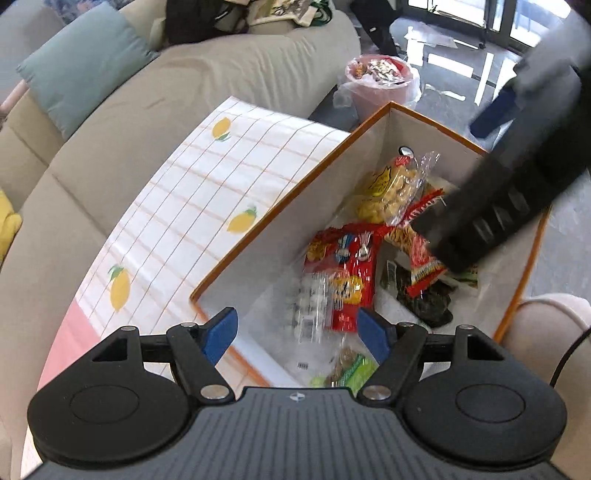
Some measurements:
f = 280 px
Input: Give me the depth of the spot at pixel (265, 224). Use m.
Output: 0.236 metres
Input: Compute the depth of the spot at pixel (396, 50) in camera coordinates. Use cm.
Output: 101.7 centimetres
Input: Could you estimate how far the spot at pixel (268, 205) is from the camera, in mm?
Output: 376 millimetres
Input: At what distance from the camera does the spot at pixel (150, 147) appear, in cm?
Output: 49.8 centimetres
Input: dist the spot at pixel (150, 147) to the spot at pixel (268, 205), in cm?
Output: 33.6 centimetres
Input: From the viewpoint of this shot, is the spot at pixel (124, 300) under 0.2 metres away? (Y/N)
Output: N
